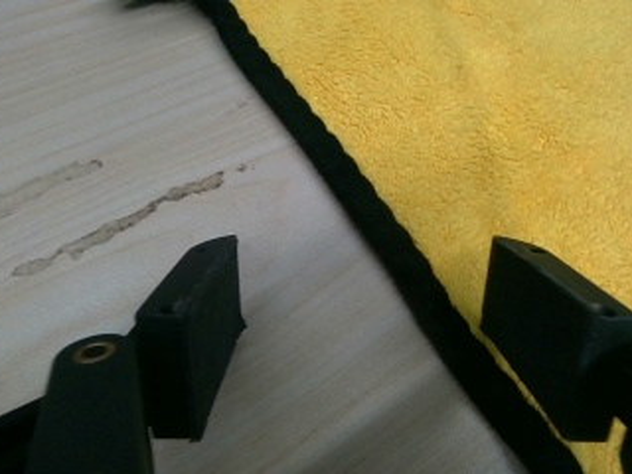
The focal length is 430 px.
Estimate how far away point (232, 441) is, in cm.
9.8
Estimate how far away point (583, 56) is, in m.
0.158
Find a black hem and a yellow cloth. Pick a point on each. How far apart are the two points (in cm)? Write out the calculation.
Black hem: at (370, 212), depth ≈ 12.6 cm
Yellow cloth: at (548, 127), depth ≈ 14.2 cm
Offset across the image ≈ 6.8 cm
Depth offset = 14.2 − 12.6 = 1.6 cm
Distance = √(offset across the image² + depth offset²) = √(6.8² + 1.6²) = 7.0 cm
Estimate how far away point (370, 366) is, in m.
0.107
